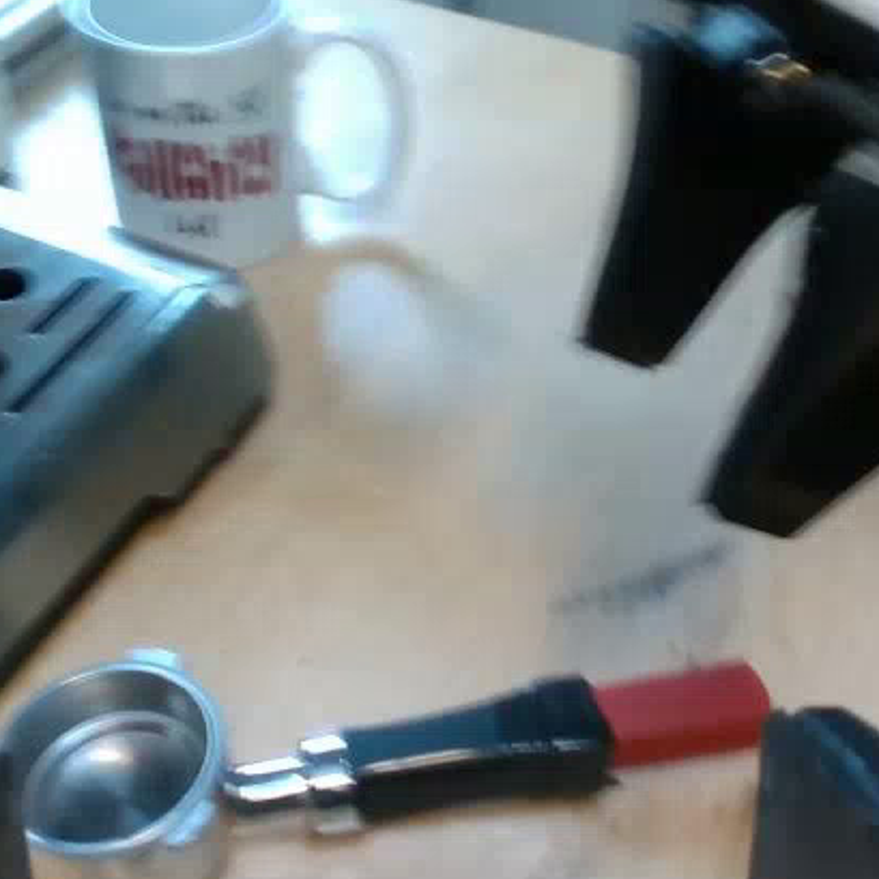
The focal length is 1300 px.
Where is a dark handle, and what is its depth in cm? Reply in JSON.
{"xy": [538, 740], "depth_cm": 34.5}
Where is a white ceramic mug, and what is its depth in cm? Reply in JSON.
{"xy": [194, 63], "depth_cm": 45.7}
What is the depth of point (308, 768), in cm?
34.2
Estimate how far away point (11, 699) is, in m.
0.386
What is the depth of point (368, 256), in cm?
53.4
